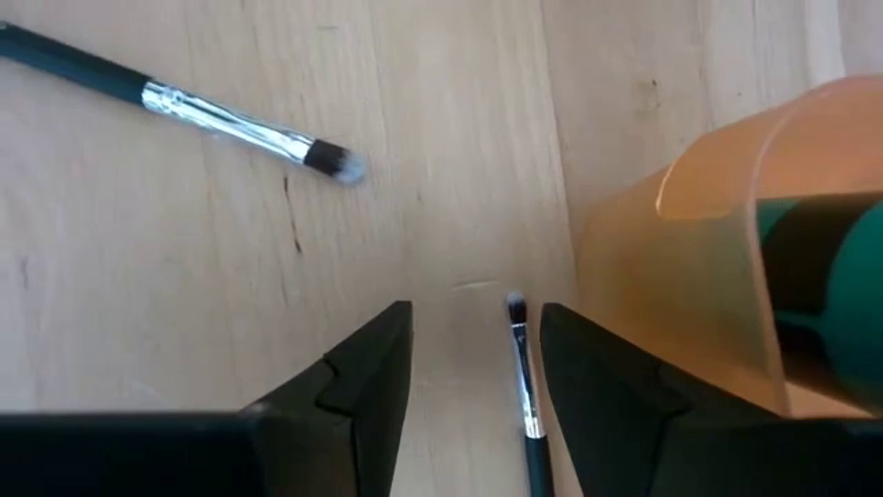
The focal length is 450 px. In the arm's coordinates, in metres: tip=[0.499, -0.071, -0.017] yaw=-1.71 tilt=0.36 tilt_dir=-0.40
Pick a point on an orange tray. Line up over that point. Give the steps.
Orange tray: at (718, 278)
Going straight down, the gripper lands at: (482, 320)
Error right in the image ≈ 0.029 m
Error up in the image ≈ 0.014 m
Image right, in the arm's axes = (cos(yaw), sin(yaw)) = (cos(-1.71), sin(-1.71)) = (-0.139, -0.990)
Image up, in the arm's axes = (-sin(yaw), cos(yaw)) = (0.990, -0.139)
Move = error right × image right + error up × image up = 0.029 × (-0.139, -0.990) + 0.014 × (0.990, -0.139) = (0.010, -0.031) m
New position = tip + move = (0.499, -0.071) + (0.010, -0.031) = (0.509, -0.102) m
Distance to move = √(0.010² + (-0.031)²) = 0.033 m
Lined up to begin with (within 0.02 m)? 0.033 ≥ 0.02, so no
